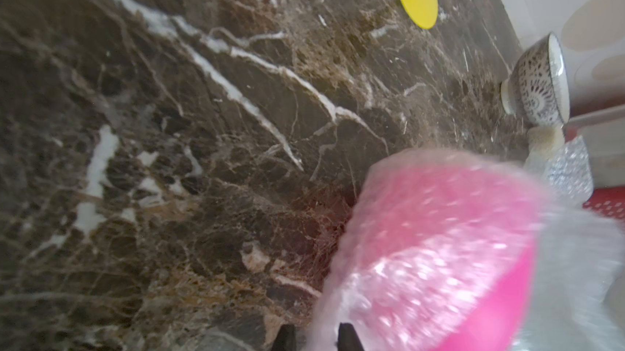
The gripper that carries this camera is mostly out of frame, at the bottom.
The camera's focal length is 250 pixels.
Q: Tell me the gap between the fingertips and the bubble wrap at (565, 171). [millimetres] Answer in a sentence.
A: The bubble wrap at (565, 171) lies roughly 403 millimetres from the fingertips.
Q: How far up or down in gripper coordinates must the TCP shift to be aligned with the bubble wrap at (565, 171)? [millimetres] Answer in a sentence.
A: For the arm to point straight at the bubble wrap at (565, 171), its up/down shift in the gripper's own frame is 26 millimetres down.
